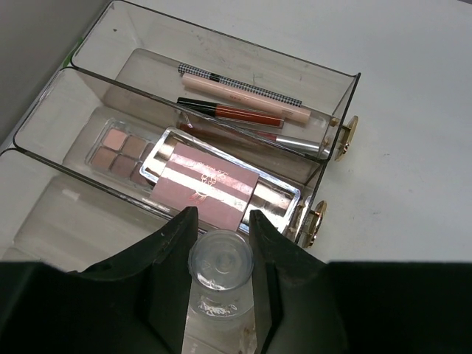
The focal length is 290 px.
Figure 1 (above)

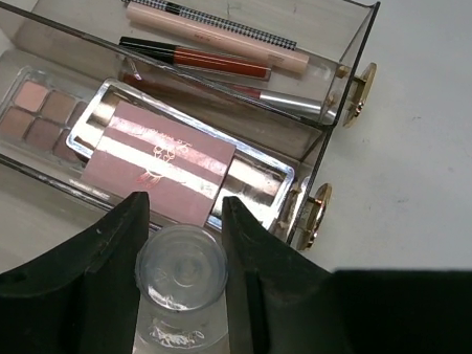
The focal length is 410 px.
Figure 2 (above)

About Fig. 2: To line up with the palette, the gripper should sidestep left.
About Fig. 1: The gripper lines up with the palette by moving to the left.
